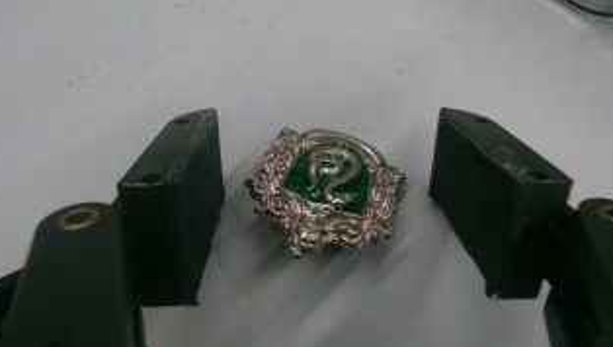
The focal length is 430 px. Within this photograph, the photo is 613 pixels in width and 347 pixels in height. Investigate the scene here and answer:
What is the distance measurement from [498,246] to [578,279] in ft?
0.05

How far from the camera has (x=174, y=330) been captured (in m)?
0.09

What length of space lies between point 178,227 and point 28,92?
0.08 metres

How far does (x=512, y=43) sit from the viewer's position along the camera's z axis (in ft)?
0.42

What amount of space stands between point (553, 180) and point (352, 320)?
0.166 feet

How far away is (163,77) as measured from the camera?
0.12m

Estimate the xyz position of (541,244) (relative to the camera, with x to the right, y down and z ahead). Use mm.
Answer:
(40, 12, 71)

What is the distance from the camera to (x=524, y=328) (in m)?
0.10

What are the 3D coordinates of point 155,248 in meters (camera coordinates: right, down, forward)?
(-0.025, 0.013, 0.071)

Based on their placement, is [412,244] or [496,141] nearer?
[496,141]

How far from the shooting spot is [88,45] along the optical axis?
123 millimetres

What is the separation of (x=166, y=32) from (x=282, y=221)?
74 mm

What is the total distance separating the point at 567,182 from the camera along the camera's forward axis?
0.07 metres

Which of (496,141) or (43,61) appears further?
(43,61)

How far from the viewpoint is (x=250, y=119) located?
11.5 centimetres

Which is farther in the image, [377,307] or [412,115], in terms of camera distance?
[412,115]

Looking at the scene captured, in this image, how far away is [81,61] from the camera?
121 millimetres
